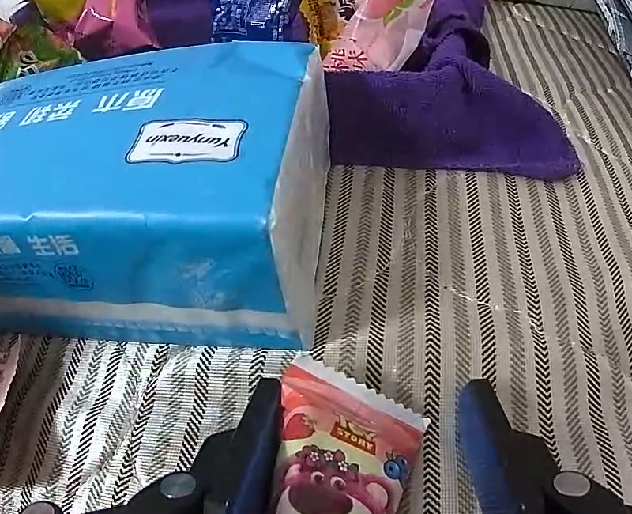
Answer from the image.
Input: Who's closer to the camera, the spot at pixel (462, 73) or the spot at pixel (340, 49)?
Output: The spot at pixel (462, 73).
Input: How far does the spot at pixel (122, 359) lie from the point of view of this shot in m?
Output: About 0.141 m.
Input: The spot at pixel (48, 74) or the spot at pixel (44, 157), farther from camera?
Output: The spot at pixel (48, 74).
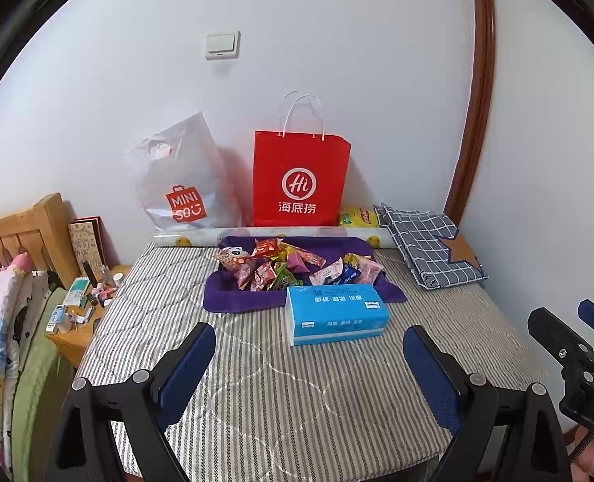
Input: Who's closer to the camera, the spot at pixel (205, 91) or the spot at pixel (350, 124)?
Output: The spot at pixel (205, 91).
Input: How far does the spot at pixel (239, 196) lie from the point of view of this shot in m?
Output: About 0.717 m.
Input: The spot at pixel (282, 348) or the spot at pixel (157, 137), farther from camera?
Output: The spot at pixel (157, 137).
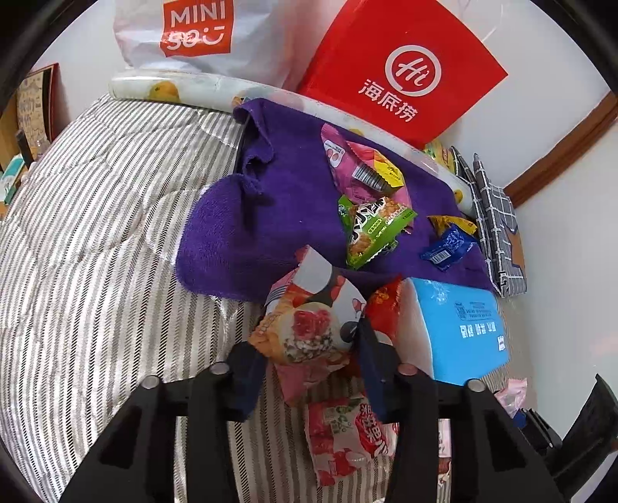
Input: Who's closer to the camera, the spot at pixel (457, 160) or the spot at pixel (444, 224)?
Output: The spot at pixel (444, 224).
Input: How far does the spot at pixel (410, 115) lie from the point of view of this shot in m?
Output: About 0.295 m.
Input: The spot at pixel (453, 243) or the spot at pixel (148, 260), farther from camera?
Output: The spot at pixel (453, 243).
